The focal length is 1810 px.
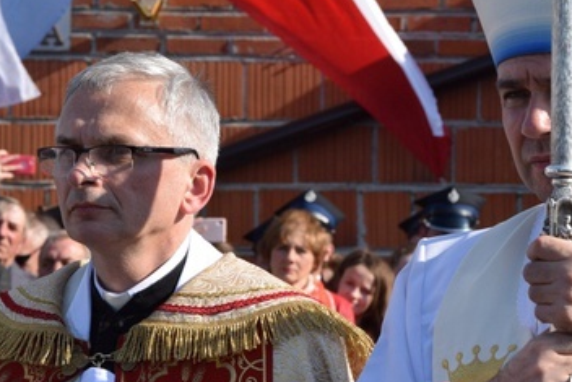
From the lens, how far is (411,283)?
3.28 metres

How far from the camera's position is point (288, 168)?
9.30 m

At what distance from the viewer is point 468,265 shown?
323cm

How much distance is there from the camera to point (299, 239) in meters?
7.01

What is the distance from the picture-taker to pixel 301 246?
7.00 m

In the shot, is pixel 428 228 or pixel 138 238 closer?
pixel 138 238

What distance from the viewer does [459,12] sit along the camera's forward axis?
924 centimetres

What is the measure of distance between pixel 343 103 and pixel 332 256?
130 centimetres

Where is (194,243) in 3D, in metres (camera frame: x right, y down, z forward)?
(-0.19, 0.11, 3.79)

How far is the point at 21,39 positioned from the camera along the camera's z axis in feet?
27.9

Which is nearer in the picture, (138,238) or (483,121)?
(138,238)

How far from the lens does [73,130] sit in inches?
140

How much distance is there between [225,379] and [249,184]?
5735mm

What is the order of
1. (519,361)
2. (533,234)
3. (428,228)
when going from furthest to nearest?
(428,228) → (533,234) → (519,361)

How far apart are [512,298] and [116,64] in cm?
101

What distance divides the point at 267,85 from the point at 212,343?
5724 millimetres

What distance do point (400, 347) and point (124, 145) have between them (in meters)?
0.73

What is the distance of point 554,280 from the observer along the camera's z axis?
262 centimetres

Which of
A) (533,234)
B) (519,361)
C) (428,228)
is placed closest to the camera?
(519,361)

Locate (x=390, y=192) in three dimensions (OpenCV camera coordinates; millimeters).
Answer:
(534, 8, 9230)

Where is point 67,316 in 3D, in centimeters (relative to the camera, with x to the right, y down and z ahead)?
(-45, 26, 377)

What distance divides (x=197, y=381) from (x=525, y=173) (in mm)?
1002

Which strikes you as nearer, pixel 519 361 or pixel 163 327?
pixel 519 361
